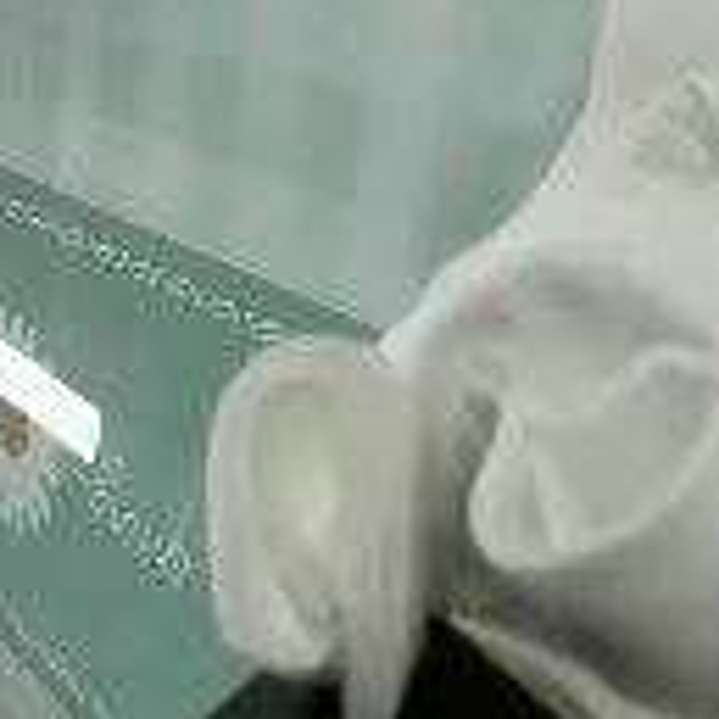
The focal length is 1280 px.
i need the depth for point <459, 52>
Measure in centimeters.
41cm
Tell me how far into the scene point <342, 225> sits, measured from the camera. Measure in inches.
18in
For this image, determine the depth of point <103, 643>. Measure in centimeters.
62cm
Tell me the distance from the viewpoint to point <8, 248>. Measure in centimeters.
69cm
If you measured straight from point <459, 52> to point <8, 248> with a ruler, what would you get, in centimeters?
36cm
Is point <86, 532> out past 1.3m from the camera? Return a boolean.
false
